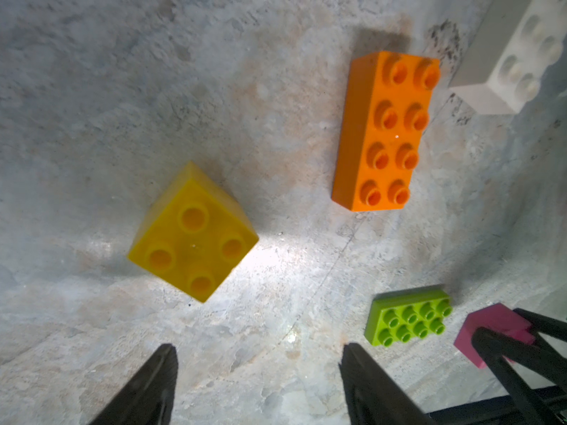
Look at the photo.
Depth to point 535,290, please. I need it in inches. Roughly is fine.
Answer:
Approx. 10 inches.
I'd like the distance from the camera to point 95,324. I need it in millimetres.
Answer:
Approx. 109 millimetres.
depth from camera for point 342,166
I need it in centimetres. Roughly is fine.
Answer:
Approx. 12 centimetres.
